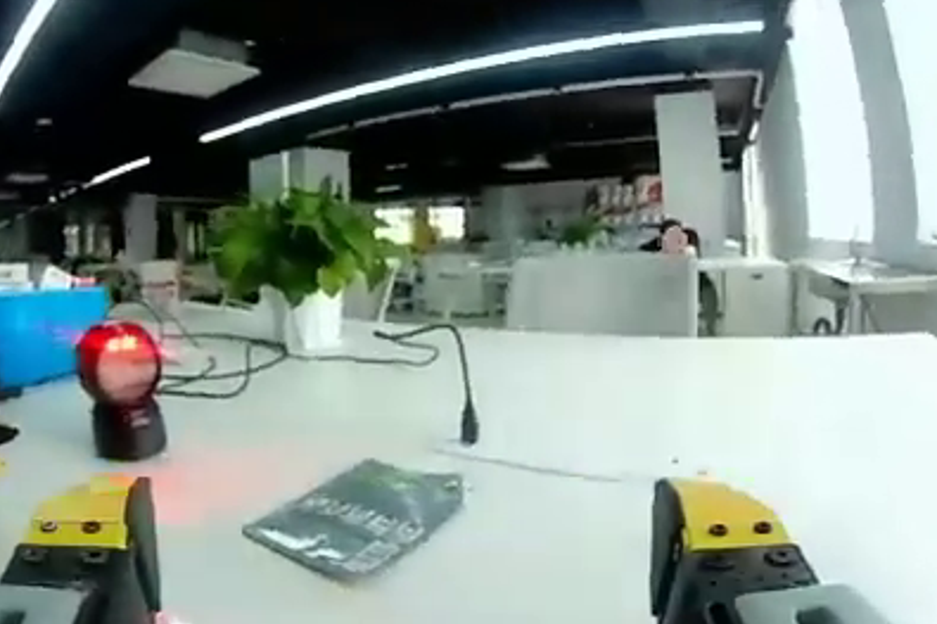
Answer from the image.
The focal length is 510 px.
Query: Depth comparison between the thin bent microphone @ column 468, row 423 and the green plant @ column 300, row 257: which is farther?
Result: the green plant
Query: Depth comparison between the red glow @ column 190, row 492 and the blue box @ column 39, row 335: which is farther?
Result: the blue box
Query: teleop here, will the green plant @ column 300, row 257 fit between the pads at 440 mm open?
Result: yes
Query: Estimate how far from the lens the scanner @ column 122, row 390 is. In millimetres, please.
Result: 412 mm
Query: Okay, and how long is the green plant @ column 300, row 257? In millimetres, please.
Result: 317 mm
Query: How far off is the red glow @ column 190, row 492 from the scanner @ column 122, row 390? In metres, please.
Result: 0.129 m
